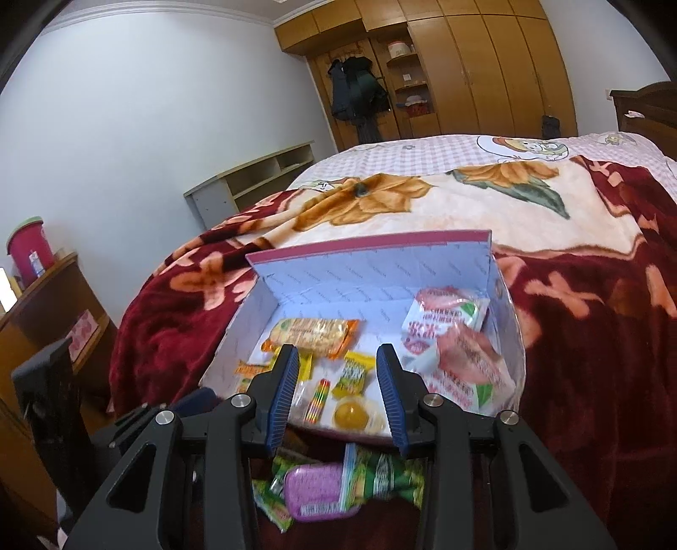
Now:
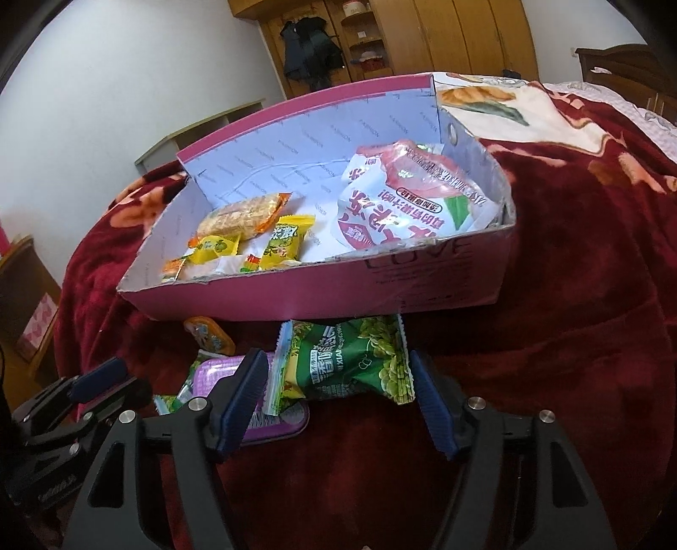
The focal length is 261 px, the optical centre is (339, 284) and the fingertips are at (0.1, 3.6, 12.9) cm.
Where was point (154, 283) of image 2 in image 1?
[231, 382]
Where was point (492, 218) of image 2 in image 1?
[507, 398]
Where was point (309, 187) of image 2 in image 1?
[369, 307]
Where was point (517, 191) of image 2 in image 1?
[538, 347]
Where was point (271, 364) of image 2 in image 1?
[341, 474]
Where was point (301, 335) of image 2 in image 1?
[365, 462]
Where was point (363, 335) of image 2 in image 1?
[407, 471]
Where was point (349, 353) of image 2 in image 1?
[398, 482]
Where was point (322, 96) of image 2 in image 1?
[390, 238]
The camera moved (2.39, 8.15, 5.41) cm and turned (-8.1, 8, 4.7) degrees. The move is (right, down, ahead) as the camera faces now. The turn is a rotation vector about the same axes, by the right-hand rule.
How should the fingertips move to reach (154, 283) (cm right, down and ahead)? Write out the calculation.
Same point in image 1: (231, 382)
Lens distortion: too large to triangulate
Depth by eye ≈ 20.5 cm
Right of the camera ≈ -17.8 cm
Down from the camera ≈ 0.0 cm
From the fingertips = (right, down, depth) − fingertips = (-17.8, 0.0, 20.5) − (0.1, 3.6, 12.9) = (-17.9, -3.6, 7.6) cm
Would the fingertips close on that exact spot? no
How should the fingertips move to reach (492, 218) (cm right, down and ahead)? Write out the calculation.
Same point in image 1: (507, 398)
Lens distortion: too large to triangulate
Depth by eye ≈ 10.9 cm
Right of the camera ≈ 7.5 cm
Down from the camera ≈ -3.2 cm
From the fingertips = (right, down, depth) − fingertips = (7.5, -3.2, 10.9) − (0.1, 3.6, 12.9) = (7.4, -6.8, -2.0) cm
Would the fingertips close on that exact spot? no
